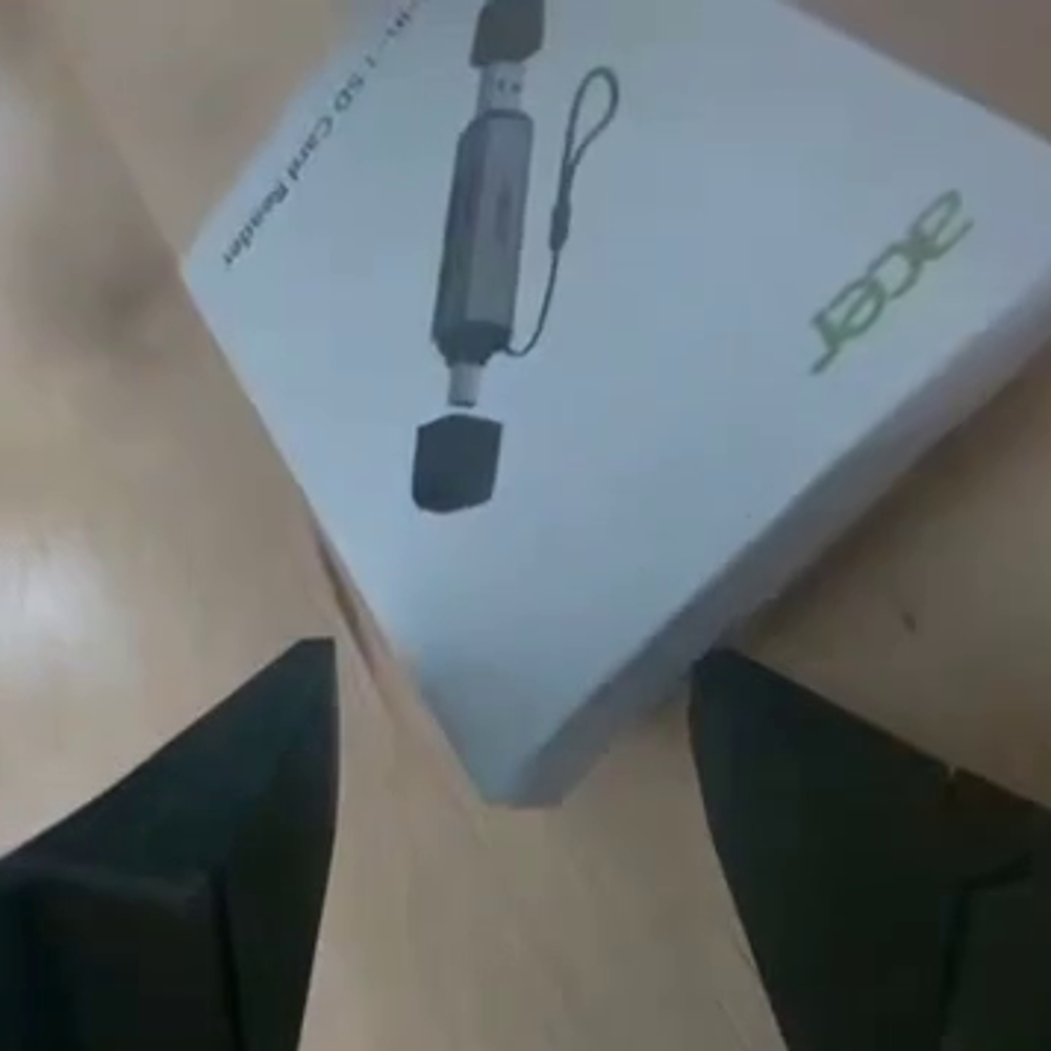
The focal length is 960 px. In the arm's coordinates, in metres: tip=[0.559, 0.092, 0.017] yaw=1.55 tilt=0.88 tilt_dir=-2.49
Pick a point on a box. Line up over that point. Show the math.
Box: at (543, 772)
Going straight down, the gripper lands at: (560, 693)
Offset right in the picture ~ -0.005 m
Offset up in the picture ~ -0.008 m
Picture right, in the arm's axes = (cos(yaw), sin(yaw)) = (cos(1.55), sin(1.55)) = (0.021, 1.000)
Picture up, in the arm's axes = (-sin(yaw), cos(yaw)) = (-1.000, 0.021)
Move = offset right * picture right + offset up * picture up = -0.005 * (0.021, 1.000) + (-0.008) * (-1.000, 0.021) = (0.008, -0.005) m
Goal = tip + move = (0.559, 0.092) + (0.008, -0.005) = (0.567, 0.087) m
Length of the move = sqrt(0.008**2 + (-0.005)**2) = 0.009 m
Lined up before the move (within 0.02 m)? 0.009 < 0.02, so yes
